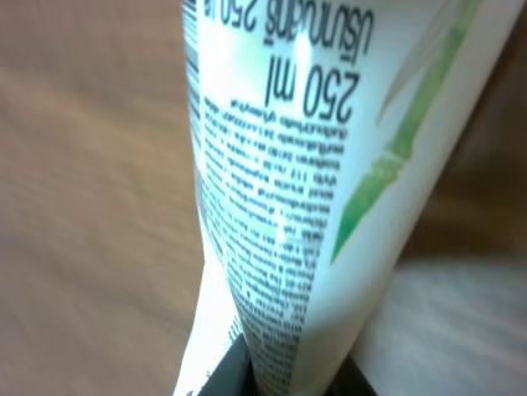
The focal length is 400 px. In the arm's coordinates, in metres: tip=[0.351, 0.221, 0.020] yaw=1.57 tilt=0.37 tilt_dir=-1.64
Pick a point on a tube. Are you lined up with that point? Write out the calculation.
Tube: at (339, 72)
Spot straight below the gripper: (323, 289)
Offset right in the image ≈ 0.012 m
Offset up in the image ≈ 0.065 m
Image right, in the arm's axes = (cos(yaw), sin(yaw)) = (cos(1.57), sin(1.57)) = (0.001, 1.000)
Image up, in the arm's axes = (-sin(yaw), cos(yaw)) = (-1.000, 0.001)
Move = offset right · image right + offset up · image up = 0.012 · (0.001, 1.000) + 0.065 · (-1.000, 0.001) = (-0.065, 0.012) m
Goal = tip + move = (0.351, 0.221) + (-0.065, 0.012) = (0.286, 0.233) m
Length of the move = √((-0.065)² + 0.012²) = 0.066 m
Lined up (within 0.02 m)? 0.066 ≥ 0.02, so no
